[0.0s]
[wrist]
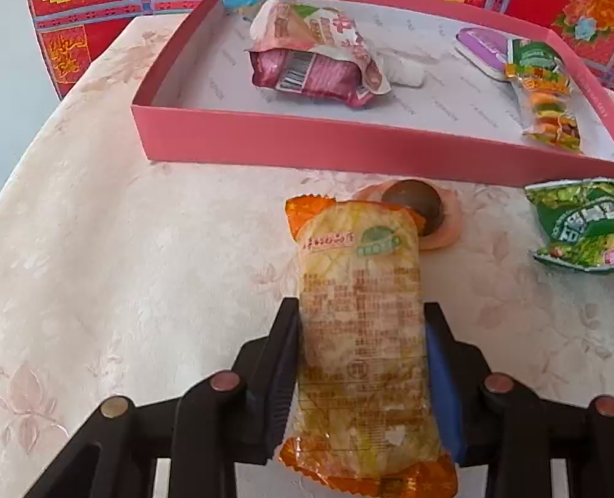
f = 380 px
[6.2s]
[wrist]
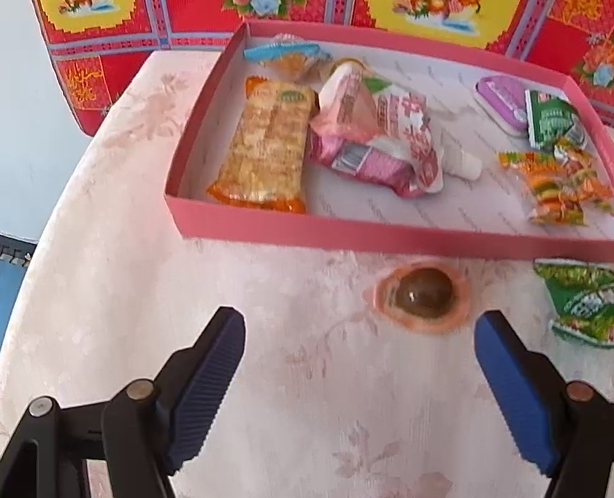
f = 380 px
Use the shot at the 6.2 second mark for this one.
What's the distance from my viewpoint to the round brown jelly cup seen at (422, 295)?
16.3cm.

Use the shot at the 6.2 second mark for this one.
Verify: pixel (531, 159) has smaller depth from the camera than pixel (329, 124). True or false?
False.

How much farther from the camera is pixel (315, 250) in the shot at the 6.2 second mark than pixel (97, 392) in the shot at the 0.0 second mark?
7.3cm.

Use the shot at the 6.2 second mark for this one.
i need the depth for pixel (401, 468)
13.6cm.

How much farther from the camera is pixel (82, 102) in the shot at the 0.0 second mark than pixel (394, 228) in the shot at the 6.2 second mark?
2.8cm.

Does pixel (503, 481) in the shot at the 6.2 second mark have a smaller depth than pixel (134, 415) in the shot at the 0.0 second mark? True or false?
False.

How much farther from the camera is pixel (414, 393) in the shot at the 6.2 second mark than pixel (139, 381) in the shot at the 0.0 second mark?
3.5cm.

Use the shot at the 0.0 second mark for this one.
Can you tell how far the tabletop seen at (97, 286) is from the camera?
13.3cm.

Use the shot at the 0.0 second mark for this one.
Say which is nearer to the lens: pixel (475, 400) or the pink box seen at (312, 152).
Pixel (475, 400).

